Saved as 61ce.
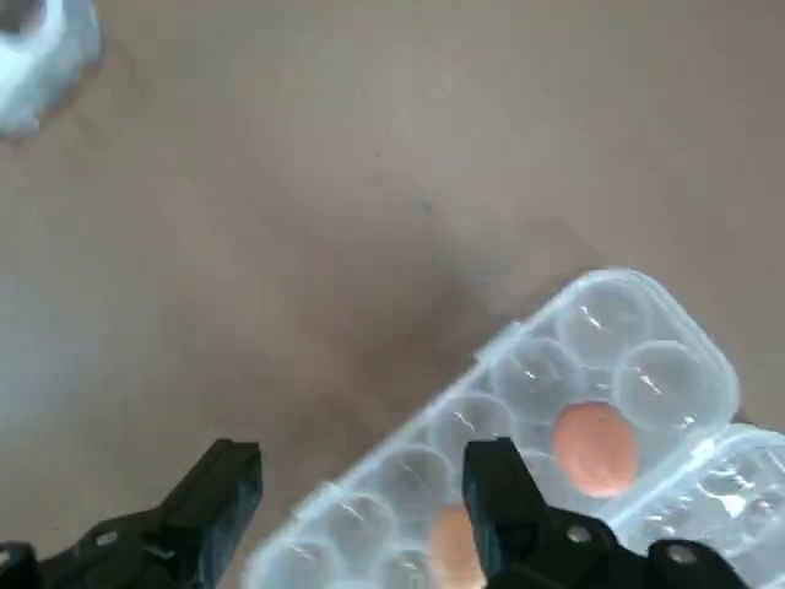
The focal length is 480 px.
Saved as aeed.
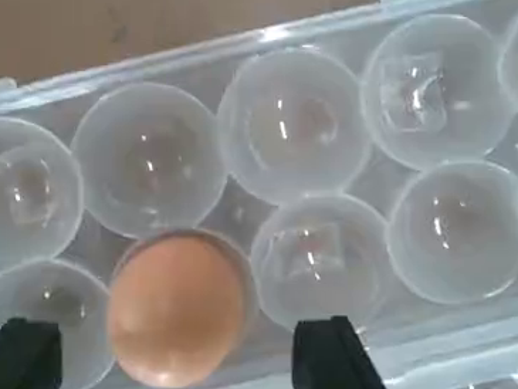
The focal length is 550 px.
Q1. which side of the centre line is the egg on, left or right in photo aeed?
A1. Left

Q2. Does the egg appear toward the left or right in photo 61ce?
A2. Right

